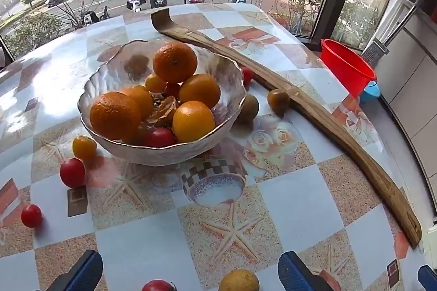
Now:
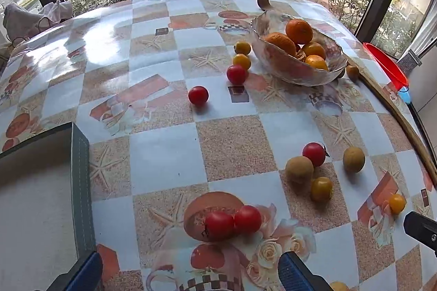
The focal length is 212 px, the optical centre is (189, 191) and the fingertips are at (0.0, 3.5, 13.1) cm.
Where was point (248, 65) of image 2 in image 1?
[94, 148]
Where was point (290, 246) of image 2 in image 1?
out of view
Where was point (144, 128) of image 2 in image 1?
[1, 253]
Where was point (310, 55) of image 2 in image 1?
[185, 102]
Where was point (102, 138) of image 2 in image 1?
out of view
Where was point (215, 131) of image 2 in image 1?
[50, 262]
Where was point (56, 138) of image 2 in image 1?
out of view
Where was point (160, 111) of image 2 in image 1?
[10, 234]
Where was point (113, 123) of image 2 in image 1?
out of view
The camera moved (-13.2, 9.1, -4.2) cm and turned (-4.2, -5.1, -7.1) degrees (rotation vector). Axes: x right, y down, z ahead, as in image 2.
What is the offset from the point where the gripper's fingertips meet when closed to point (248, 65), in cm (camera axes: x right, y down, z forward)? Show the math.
Same point in image 1: (94, 148)
Lens distortion: too large to triangulate
Depth ~ 20.8 cm
Right of the camera ~ 6.9 cm
Down from the camera ~ -14.5 cm
From the fingertips = (right, down, depth) - fingertips = (6.9, -14.5, 20.8) - (0.0, 3.5, 13.1) = (6.9, -18.0, 7.7) cm
Between the fingers? no
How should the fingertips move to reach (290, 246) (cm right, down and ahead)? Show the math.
Same point in image 1: out of view, so can't triangulate
Depth ~ 15.9 cm
Right of the camera ~ 8.5 cm
Down from the camera ~ 4.6 cm
From the fingertips = (right, down, depth) - fingertips = (8.5, 4.6, 15.9) - (0.0, 3.5, 13.1) = (8.5, 1.1, 2.8) cm
Between the fingers? no
